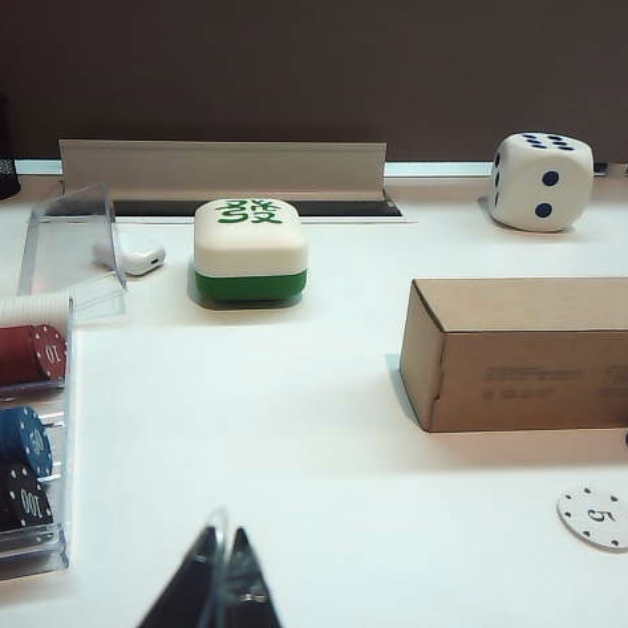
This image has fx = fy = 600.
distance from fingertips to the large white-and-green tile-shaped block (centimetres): 35.0
